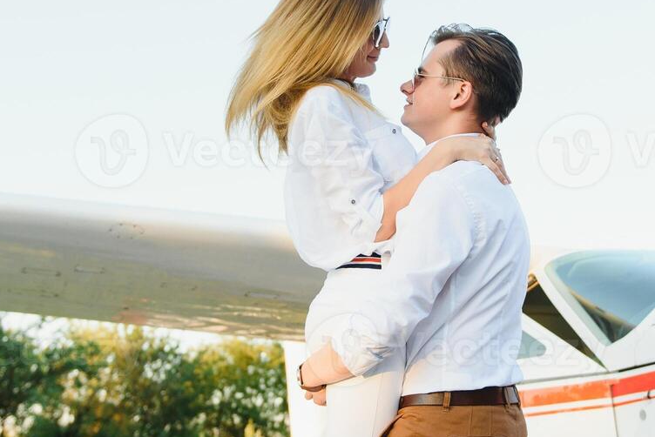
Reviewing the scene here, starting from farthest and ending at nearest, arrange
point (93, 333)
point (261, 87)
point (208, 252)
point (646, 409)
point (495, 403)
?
point (93, 333)
point (208, 252)
point (646, 409)
point (261, 87)
point (495, 403)

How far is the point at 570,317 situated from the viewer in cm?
395

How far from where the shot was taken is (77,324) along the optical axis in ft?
39.4

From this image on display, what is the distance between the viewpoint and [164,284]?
16.2 ft

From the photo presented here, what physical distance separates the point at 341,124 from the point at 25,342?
10.0 metres

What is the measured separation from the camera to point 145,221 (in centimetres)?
442

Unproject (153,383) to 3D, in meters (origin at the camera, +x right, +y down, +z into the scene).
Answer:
(-2.00, 1.90, 11.78)

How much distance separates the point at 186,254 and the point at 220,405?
25.9 feet

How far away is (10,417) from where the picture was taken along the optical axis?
35.6ft

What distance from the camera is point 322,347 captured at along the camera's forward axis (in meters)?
1.72

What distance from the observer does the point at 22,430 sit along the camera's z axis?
1086cm

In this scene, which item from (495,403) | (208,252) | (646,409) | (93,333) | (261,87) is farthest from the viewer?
(93,333)

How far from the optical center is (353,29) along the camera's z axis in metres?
1.97

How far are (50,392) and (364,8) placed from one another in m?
9.86

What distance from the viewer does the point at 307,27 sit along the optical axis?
77.2 inches

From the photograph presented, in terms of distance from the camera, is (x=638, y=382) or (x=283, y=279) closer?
(x=638, y=382)

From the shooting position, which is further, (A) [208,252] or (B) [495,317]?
(A) [208,252]

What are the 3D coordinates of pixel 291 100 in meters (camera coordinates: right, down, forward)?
(-0.07, -0.23, 1.96)

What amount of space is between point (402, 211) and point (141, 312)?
12.6 ft

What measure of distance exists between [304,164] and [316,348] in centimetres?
34

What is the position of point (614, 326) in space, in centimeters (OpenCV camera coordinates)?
(110, 42, 377)

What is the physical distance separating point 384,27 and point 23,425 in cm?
979
